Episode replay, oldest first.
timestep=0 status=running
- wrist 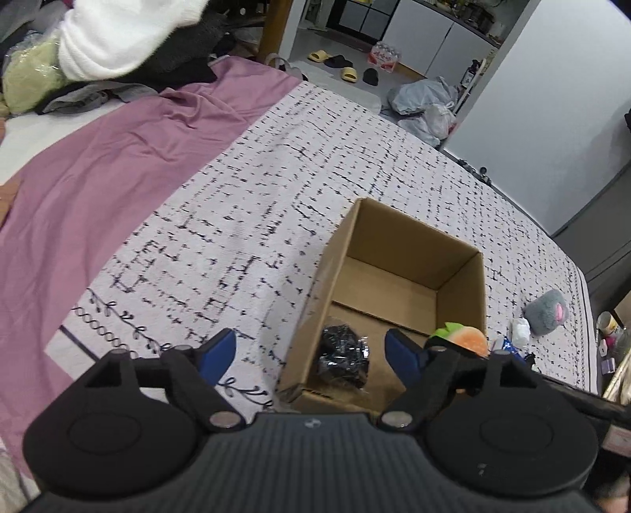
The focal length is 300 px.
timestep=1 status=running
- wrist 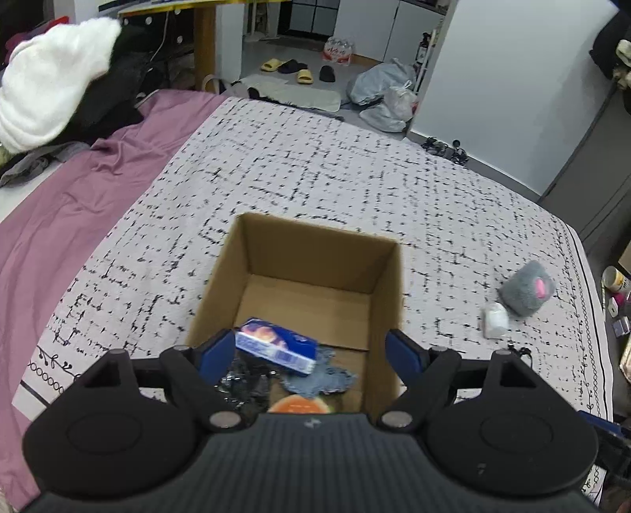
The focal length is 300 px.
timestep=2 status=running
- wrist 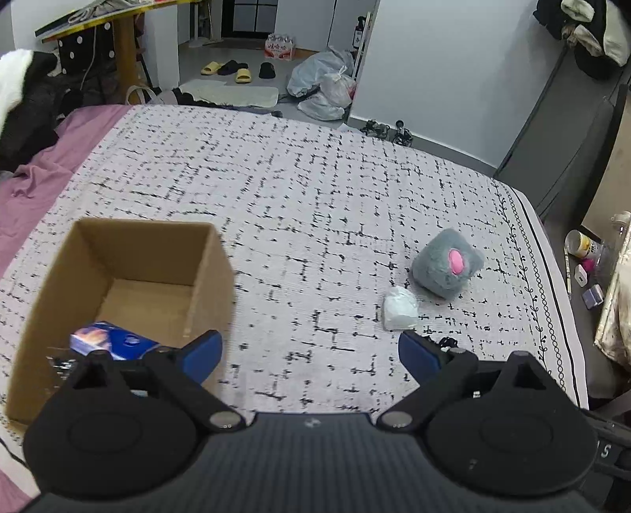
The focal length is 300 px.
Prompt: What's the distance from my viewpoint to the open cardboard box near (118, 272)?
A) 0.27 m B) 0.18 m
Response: A

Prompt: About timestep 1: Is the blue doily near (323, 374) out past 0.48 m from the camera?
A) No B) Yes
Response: A

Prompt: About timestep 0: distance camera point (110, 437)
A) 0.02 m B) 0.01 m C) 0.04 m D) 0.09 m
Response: C

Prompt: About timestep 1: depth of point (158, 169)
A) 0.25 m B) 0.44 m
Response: B

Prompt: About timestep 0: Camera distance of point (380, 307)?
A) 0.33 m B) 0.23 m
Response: A

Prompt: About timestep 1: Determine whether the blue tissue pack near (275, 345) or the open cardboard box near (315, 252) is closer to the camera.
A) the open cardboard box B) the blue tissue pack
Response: B

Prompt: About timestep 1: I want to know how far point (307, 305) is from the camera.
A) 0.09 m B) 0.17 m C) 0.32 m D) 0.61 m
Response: C

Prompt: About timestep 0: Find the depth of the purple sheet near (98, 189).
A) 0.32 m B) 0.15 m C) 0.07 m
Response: A

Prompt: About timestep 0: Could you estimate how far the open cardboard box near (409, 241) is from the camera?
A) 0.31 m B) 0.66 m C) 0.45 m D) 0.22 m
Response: A

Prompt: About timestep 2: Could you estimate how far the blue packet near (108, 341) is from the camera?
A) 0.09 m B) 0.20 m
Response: B

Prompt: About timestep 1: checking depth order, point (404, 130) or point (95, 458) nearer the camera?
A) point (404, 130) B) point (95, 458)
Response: B

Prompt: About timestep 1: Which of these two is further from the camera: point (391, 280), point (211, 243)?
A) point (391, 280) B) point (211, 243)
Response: B

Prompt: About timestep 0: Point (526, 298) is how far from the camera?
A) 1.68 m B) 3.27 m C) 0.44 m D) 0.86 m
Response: C

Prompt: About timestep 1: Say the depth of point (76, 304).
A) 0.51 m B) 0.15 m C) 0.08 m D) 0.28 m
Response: D

